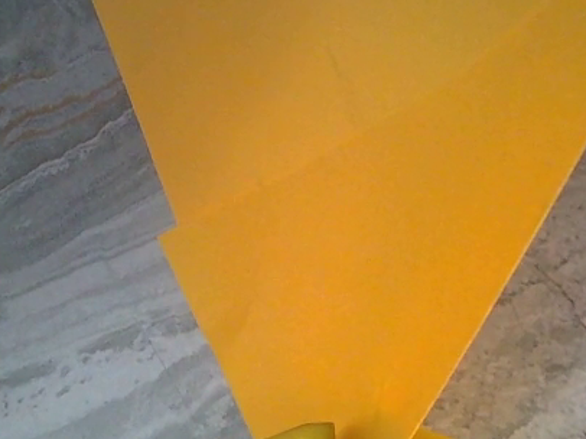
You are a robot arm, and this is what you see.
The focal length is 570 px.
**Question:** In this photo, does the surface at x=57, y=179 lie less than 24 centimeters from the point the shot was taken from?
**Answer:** Yep

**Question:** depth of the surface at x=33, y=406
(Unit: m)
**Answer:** Approximately 0.118 meters.

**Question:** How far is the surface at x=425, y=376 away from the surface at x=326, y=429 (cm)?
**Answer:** Approximately 2.3 centimeters.

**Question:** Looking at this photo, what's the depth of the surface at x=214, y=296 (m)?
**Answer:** I'd say 0.108 meters.

